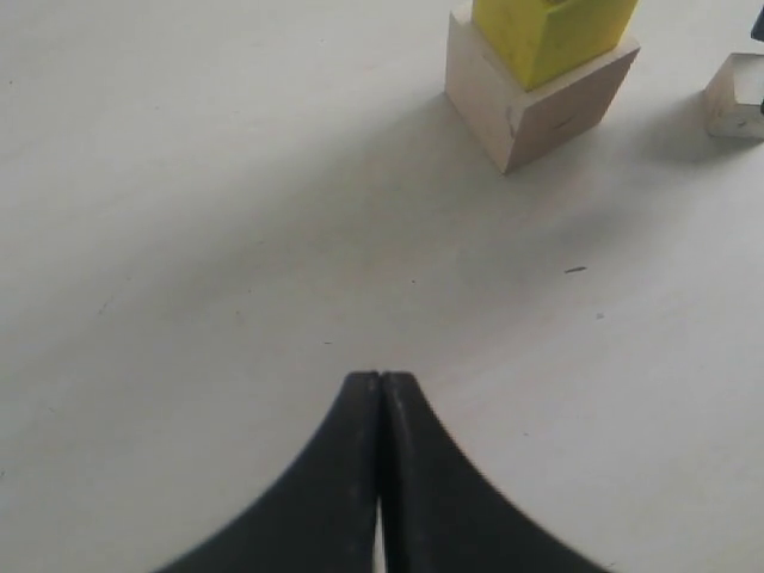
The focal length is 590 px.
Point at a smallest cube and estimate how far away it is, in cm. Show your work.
Position in the image: (734, 96)
Edges: (733, 53), (733, 136)
Apparent size = 136 - 53 = 83 px
Real size ≈ 5.3 cm
Depth = focal length · real size / apparent size = 590 · 5.3 / 83 = 37.7 cm
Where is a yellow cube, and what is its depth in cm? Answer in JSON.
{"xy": [549, 31], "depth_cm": 28.7}
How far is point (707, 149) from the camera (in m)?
0.397
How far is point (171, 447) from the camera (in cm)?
35.3
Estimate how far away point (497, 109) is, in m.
0.357
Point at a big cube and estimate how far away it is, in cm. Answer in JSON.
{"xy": [537, 100], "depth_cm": 32.7}
